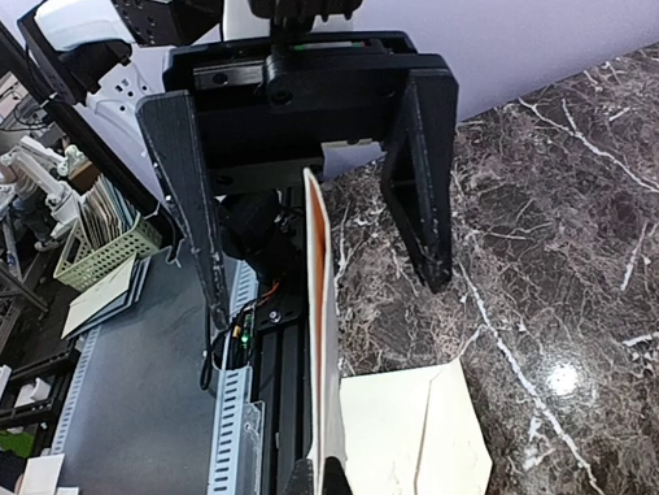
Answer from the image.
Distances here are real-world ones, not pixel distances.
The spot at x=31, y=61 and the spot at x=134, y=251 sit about 41.0cm from each other.
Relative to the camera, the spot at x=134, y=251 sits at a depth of 81.5cm.
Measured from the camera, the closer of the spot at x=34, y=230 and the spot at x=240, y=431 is the spot at x=240, y=431.
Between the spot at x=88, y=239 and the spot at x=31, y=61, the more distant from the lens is the spot at x=88, y=239.
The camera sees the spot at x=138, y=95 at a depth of 43.3cm.
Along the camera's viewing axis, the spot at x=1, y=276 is 273.9cm out.
